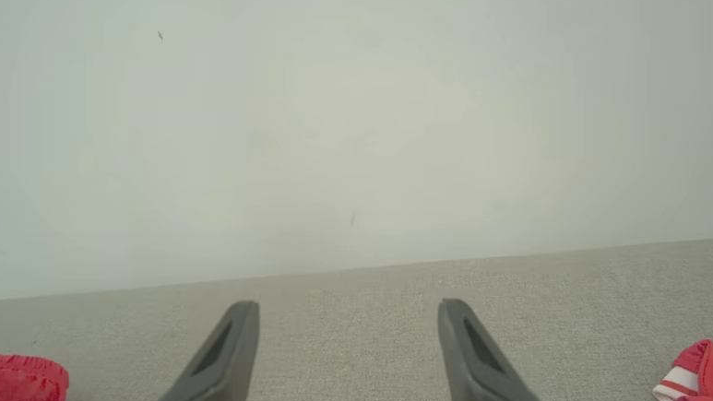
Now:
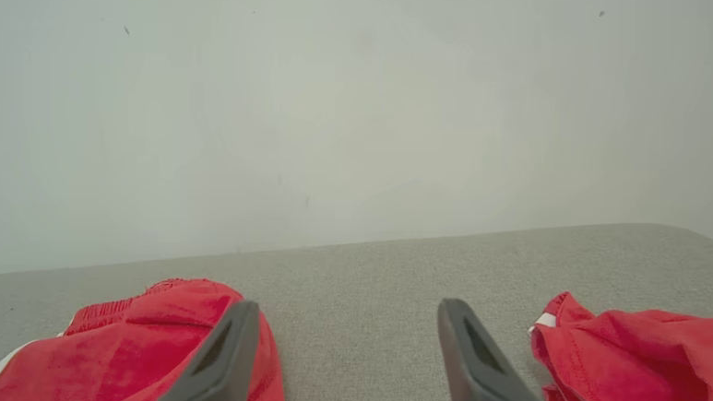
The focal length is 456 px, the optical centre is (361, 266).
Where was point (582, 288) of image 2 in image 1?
[710, 327]
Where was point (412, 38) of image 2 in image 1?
[477, 26]
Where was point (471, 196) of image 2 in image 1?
[544, 207]
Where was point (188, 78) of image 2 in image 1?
[227, 82]
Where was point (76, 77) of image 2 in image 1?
[111, 85]
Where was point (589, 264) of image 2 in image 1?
[710, 293]
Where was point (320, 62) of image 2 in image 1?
[371, 58]
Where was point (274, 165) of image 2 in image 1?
[320, 175]
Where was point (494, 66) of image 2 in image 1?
[574, 56]
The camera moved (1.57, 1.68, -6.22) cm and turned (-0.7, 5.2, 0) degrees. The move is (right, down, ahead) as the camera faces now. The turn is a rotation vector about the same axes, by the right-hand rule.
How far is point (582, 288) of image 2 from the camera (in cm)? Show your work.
Same point in image 1: (710, 327)
Lens distortion: too large to triangulate
Depth by eye ≈ 36.2 cm
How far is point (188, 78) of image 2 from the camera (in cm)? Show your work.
Same point in image 1: (227, 82)
Lens distortion: small
Without the rotation = (227, 82) rotated by (0.7, -5.2, 0) degrees = (180, 70)
Disparity in x = 180 - 188 = -8 px, too small to triangulate
Depth by eye ≈ 54.5 cm
